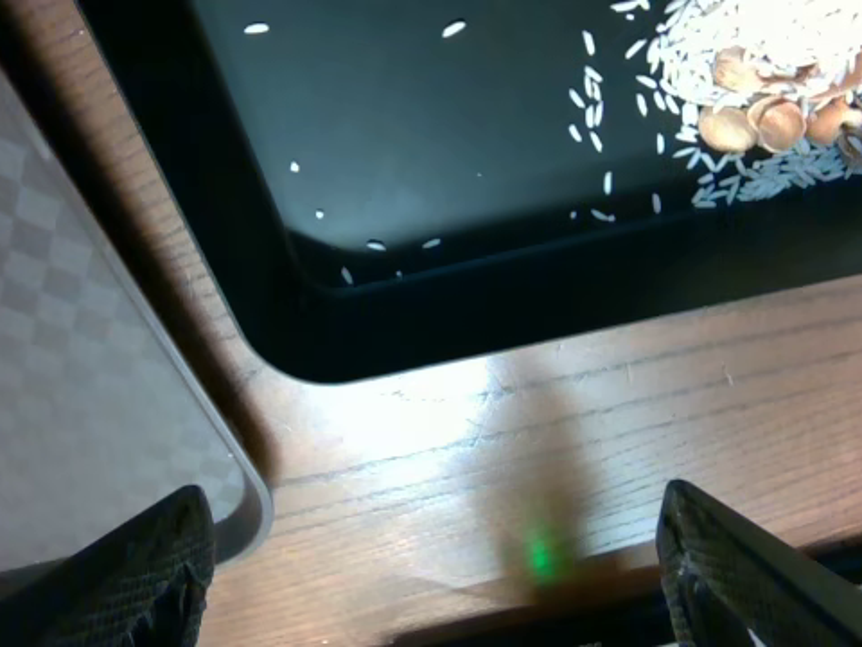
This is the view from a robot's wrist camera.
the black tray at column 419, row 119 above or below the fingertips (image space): above
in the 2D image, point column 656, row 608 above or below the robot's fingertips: below
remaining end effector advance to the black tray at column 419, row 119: 11 centimeters
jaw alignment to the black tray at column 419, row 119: left by 0 centimeters, up by 5 centimeters
